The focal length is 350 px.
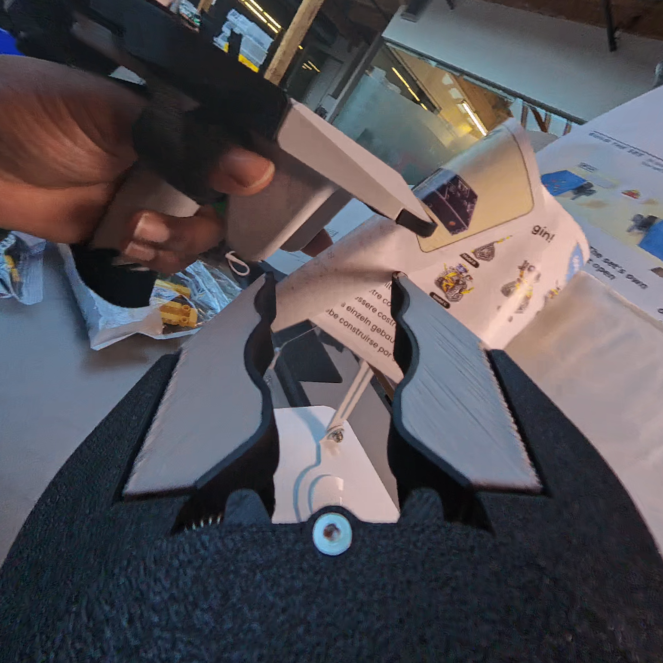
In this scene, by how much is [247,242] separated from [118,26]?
78mm

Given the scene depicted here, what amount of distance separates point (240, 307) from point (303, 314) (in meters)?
0.05

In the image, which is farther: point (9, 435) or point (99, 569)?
point (9, 435)

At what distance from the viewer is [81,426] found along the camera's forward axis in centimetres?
25.0

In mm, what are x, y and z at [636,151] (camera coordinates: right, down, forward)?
(225, -134, 245)

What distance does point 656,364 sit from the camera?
0.18 metres

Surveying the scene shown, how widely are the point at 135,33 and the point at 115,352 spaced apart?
0.27m

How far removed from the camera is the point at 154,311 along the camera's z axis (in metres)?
0.33

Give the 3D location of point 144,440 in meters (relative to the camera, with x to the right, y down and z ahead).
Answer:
(-0.038, 0.021, 0.071)

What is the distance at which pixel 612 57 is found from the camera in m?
3.11

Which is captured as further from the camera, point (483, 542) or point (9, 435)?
point (9, 435)

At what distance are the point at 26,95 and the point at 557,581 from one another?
0.627 feet

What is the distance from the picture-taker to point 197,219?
0.17 meters

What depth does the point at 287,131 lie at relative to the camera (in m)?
0.11

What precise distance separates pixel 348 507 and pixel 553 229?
11.13 inches

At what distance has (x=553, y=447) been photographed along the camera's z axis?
70 mm

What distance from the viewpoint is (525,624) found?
45 millimetres

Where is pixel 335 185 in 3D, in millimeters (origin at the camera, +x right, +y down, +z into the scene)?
(1, -54, 123)

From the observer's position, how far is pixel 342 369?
0.53 meters

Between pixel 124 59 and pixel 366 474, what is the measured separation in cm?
38.1
